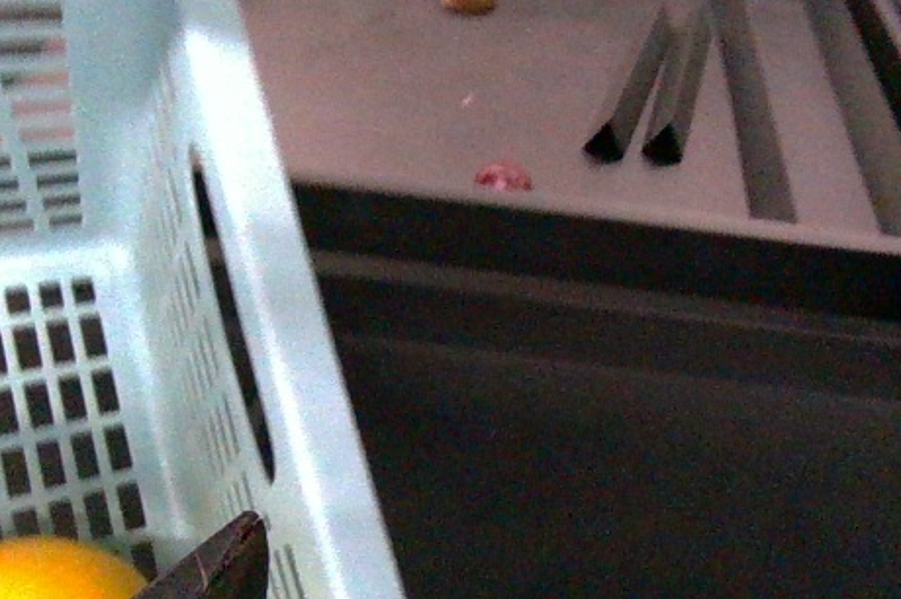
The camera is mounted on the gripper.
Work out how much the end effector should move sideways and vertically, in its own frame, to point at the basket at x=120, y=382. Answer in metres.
0.196 metres left and 0.115 metres down
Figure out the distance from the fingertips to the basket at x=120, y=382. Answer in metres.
around 0.326 metres
